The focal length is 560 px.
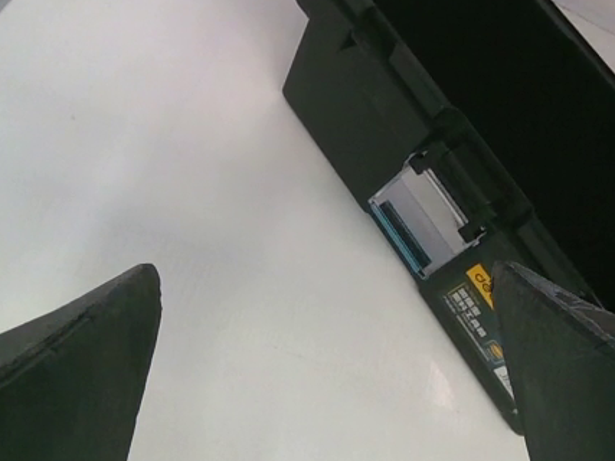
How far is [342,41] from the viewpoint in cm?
36.7

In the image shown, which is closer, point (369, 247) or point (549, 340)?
point (549, 340)

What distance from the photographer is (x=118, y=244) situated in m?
0.373

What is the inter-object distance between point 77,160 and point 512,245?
29.0 centimetres

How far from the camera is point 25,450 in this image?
3.41 inches

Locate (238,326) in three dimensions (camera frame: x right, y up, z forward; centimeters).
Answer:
(-4.5, -6.3, 37.4)

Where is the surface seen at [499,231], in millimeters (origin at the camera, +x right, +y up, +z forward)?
(110, 0, 318)

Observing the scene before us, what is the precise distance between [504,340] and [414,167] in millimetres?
225

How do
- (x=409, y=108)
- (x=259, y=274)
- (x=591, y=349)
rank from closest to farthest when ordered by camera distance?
(x=591, y=349) → (x=409, y=108) → (x=259, y=274)

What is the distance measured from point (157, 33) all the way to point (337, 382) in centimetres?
30.8

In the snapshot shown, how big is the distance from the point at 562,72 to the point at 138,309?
402mm

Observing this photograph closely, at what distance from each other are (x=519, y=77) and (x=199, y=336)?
32.4 cm

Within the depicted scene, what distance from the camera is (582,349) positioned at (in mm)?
95

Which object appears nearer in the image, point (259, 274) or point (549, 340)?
point (549, 340)

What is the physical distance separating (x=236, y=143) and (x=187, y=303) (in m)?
0.133

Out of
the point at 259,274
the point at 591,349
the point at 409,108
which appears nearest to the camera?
the point at 591,349

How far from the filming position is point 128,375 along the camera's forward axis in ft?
0.423

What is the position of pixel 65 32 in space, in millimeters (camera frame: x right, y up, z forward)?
(-185, 152, 429)

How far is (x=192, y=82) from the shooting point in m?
0.446

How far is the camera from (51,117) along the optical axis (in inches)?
15.61

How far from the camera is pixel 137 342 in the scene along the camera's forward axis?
0.134 metres

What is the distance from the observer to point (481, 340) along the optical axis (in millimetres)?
379

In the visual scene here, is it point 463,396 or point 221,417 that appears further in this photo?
point 463,396
